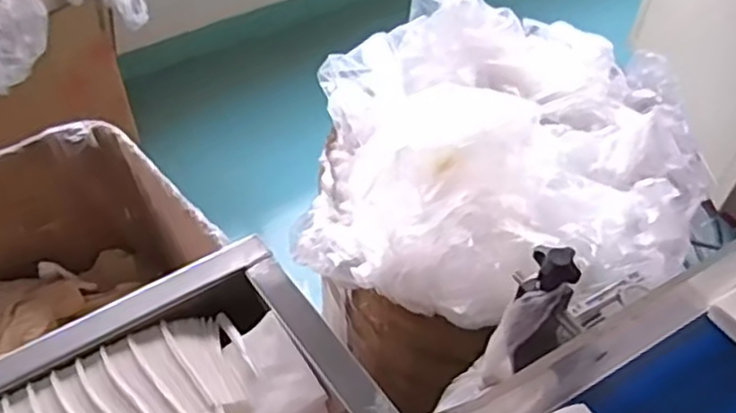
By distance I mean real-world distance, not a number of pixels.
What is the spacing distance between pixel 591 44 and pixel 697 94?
3.698 ft

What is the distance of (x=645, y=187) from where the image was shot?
1.039 m

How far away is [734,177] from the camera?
2.060m

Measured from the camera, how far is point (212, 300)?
0.629 meters

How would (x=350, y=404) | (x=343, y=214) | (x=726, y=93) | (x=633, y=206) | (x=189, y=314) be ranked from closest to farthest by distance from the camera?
(x=350, y=404) → (x=189, y=314) → (x=633, y=206) → (x=343, y=214) → (x=726, y=93)

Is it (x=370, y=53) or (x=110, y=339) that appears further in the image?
(x=370, y=53)

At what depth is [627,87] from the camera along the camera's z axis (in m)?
1.350

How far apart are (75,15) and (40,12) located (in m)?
0.170

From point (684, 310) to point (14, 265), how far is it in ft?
3.024

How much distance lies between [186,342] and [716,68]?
202.0 centimetres

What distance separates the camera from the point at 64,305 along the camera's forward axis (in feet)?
3.494

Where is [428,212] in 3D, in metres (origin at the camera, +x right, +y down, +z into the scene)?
(0.077, 0.010, 0.905)

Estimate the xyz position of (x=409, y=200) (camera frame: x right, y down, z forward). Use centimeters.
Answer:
(5.2, -0.6, 91.8)

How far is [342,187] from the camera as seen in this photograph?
1193 millimetres

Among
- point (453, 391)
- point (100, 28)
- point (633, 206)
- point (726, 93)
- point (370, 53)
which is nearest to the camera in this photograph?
point (453, 391)

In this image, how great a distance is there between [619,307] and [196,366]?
530 mm

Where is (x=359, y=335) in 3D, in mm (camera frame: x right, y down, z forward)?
(-17, 237, 1280)

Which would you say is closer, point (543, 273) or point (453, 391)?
point (543, 273)

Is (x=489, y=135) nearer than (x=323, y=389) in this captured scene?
No

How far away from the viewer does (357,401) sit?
21.79 inches

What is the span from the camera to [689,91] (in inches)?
91.04

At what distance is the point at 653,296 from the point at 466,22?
0.634 metres

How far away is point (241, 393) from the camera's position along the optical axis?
580 mm
